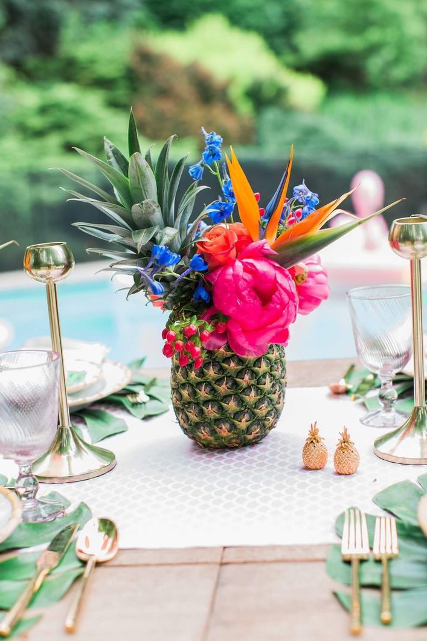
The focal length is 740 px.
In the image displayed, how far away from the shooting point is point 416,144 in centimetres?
1149

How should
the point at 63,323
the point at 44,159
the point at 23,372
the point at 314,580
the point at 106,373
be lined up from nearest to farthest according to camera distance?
1. the point at 314,580
2. the point at 23,372
3. the point at 106,373
4. the point at 63,323
5. the point at 44,159

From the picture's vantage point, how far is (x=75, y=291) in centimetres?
614

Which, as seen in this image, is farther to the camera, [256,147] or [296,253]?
[256,147]

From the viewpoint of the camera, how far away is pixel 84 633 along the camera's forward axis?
599 millimetres

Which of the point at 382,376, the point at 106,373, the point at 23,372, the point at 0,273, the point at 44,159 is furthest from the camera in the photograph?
the point at 44,159

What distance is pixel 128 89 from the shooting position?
10.9m

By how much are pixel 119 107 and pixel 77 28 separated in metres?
1.29

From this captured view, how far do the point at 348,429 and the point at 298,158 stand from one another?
658 cm

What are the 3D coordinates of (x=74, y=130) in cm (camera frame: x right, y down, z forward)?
(-194, -265, 1026)

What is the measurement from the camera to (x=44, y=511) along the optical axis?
2.67 ft

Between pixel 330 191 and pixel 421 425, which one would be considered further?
pixel 330 191

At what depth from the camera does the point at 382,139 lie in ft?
37.9

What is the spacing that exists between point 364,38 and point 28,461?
12.2 meters

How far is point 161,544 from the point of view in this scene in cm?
74

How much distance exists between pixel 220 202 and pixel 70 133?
9841 mm

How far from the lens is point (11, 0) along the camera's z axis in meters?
10.5

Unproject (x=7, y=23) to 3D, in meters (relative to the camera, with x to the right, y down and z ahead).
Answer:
(-2.94, -4.24, 10.50)

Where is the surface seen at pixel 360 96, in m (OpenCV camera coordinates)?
(2.36, -3.58, 11.75)

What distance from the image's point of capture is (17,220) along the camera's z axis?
6.82m

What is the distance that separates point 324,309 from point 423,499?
4274 mm

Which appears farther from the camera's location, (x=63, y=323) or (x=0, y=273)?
(x=0, y=273)

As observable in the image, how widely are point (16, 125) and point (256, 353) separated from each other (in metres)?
9.88
